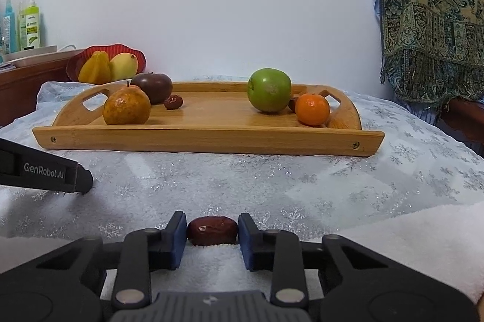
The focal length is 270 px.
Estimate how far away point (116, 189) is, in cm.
21.5
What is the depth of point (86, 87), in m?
0.538
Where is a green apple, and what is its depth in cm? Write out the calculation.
Position in the image: (268, 86)
Endpoints: (247, 90), (291, 90)
Size in pixels = 291 - 247 = 44 px
Actual size ≈ 5.6 cm
Distance from the camera = focal length * actual size / size in pixels = 270 * 5.6 / 44 = 34.4 cm
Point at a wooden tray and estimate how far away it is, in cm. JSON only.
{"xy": [217, 127], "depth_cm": 25.0}
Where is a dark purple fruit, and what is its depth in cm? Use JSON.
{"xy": [158, 86], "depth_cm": 39.2}
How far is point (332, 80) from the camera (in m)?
0.749
